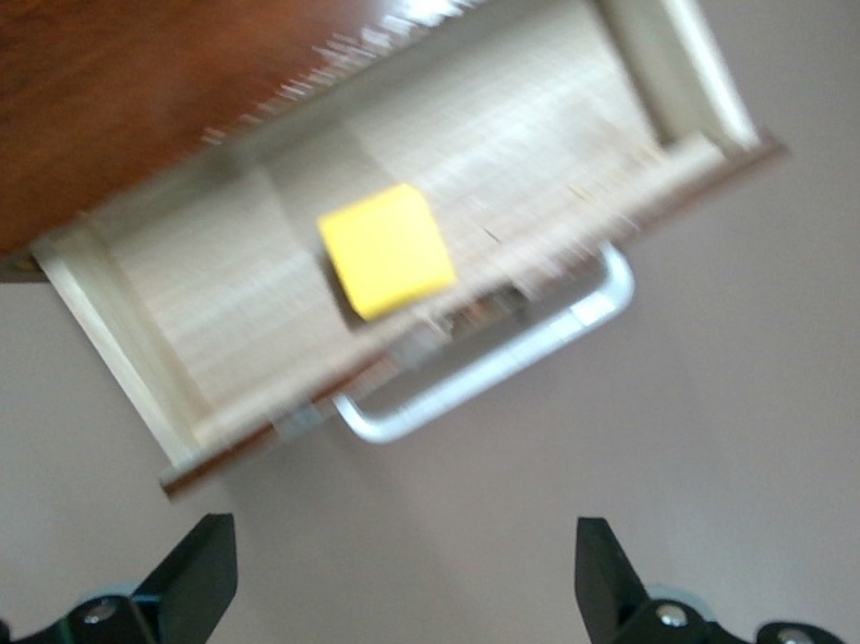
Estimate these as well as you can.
Query: Looking at the picture, what's the actual width of the yellow block at (384, 243) in inches?
Result: 2.0in
Query: How far off is the handle at (607, 300) from the yellow block at (384, 243) in inches?
Result: Roughly 4.7in in a straight line.
Query: distance camera the yellow block at (384, 243)
Measure in inches.
Result: Depth: 10.6in.
